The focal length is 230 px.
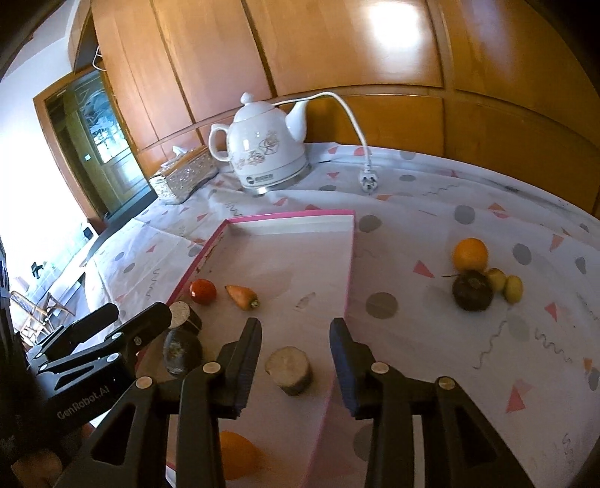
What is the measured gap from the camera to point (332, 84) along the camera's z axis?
0.356m

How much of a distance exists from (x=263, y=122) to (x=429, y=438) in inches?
17.07

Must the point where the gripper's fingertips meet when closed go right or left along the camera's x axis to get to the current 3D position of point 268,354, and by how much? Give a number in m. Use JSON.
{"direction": "left", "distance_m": 0.024}

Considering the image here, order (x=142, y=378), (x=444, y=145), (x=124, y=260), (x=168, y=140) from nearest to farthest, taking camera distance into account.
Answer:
(x=142, y=378) < (x=444, y=145) < (x=124, y=260) < (x=168, y=140)

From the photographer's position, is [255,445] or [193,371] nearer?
[193,371]

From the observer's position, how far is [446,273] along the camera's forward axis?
0.201 m

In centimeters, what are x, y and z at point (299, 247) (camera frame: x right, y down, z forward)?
(0.5, -1.6, 27.6)

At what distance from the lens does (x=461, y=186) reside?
29.0 cm

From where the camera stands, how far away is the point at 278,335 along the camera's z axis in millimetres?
200

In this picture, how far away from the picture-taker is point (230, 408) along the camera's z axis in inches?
2.44

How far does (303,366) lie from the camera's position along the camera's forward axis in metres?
0.148

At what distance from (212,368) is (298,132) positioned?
0.404 metres

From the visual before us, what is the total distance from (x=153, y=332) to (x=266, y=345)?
0.104 metres

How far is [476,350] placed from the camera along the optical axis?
14.0 cm

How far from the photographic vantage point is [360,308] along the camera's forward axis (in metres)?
0.200

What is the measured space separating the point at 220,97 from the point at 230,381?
0.701 metres

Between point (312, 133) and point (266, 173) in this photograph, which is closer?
point (266, 173)

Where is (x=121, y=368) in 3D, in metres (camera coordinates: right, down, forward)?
(-0.076, 0.047, 0.072)

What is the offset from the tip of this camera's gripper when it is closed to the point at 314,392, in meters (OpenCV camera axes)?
(0.014, 0.063, 0.026)

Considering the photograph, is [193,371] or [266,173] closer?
[193,371]

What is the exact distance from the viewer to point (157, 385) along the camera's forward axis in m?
0.066

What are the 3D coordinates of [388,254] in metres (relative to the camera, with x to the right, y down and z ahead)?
(0.101, -0.007, 0.236)

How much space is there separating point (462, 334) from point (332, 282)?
13.7 cm

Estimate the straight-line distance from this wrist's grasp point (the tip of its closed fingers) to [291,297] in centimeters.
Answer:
9.7

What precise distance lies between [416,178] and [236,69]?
0.504 m

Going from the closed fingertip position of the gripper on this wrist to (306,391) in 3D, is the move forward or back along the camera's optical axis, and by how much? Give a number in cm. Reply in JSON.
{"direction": "forward", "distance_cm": 2.8}

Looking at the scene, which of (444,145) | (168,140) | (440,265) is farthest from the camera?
(168,140)
